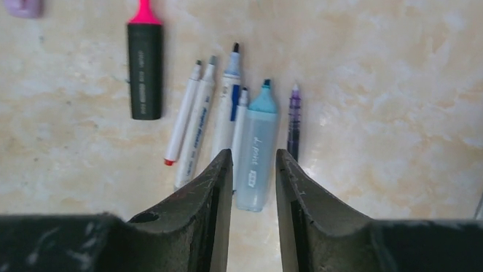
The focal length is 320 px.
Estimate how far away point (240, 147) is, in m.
0.24
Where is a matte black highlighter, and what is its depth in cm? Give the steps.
Position in the image: (146, 54)
Endpoints: (128, 55), (163, 54)
Size in the image = √((163 - 128)² + (55 - 54)²) = 35 px
True size ≈ 2.5 cm
Depth = focal length × true size / size in the image = 320 × 2.5 / 35 = 22.9 cm
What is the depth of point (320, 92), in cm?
24.7
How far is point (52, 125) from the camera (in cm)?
26.2
